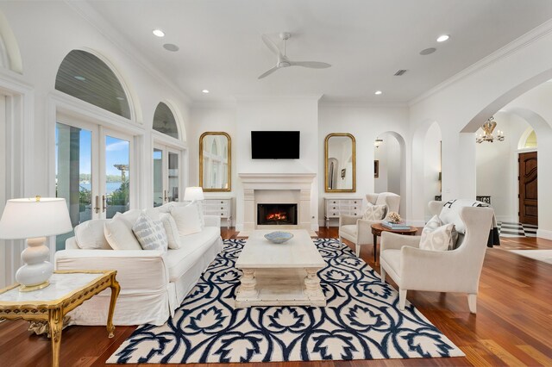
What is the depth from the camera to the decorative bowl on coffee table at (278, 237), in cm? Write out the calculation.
Edge pixels: (264, 236), (292, 236)
True size across the view ≈ 34.1 cm
Size in pixels = 292 − 264 = 28 px
Focal length ≈ 240 px
Depth = focal length × true size ÷ size in pixels = 240 × 34.1 ÷ 28 = 292.3 cm
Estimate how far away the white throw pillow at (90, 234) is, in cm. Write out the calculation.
Edge pixels: (74, 228), (111, 248)
True size across the view ≈ 35.8 cm
Size in pixels = √((111 − 74)² + (248 − 228)²) = 42 px
Depth = focal length × true size ÷ size in pixels = 240 × 35.8 ÷ 42 = 204.6 cm
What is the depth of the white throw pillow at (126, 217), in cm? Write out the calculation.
Edge pixels: (116, 212), (135, 221)
True size across the view ≈ 21.9 cm
Size in pixels = √((135 − 116)² + (221 − 212)²) = 21 px
Depth = focal length × true size ÷ size in pixels = 240 × 21.9 ÷ 21 = 250.3 cm
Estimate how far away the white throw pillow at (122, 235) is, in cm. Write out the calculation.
Edge pixels: (105, 222), (141, 249)
True size across the view ≈ 39.4 cm
Size in pixels = √((141 − 105)² + (249 − 222)²) = 45 px
Depth = focal length × true size ÷ size in pixels = 240 × 39.4 ÷ 45 = 210.1 cm
